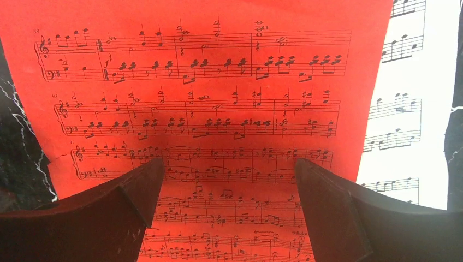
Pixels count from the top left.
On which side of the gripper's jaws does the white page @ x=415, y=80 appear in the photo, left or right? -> right
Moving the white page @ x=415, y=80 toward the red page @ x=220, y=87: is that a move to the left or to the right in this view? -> left
